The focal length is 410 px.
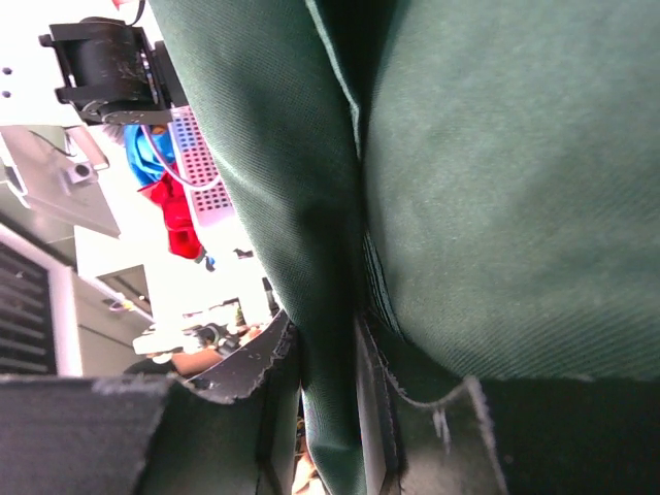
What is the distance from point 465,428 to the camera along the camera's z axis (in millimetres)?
40

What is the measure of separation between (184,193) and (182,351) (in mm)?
491

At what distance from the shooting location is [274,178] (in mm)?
104

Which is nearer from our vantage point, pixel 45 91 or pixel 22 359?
pixel 45 91

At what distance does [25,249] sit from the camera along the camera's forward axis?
4.551 m

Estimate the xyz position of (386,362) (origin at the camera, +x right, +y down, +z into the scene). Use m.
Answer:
(0.011, 0.024, 0.086)

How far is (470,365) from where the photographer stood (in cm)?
7.4

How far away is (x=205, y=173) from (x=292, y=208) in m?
0.661

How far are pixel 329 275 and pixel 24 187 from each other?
786 millimetres

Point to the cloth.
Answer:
(495, 186)

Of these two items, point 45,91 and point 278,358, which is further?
point 45,91

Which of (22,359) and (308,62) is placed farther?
(22,359)

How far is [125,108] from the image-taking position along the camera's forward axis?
0.365m

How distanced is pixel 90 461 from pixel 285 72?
0.090 m

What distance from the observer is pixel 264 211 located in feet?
0.355

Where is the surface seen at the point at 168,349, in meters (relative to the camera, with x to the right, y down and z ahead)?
(-0.431, 0.253, 1.047)

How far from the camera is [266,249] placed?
4.47 inches

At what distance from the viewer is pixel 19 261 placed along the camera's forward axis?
4470 millimetres
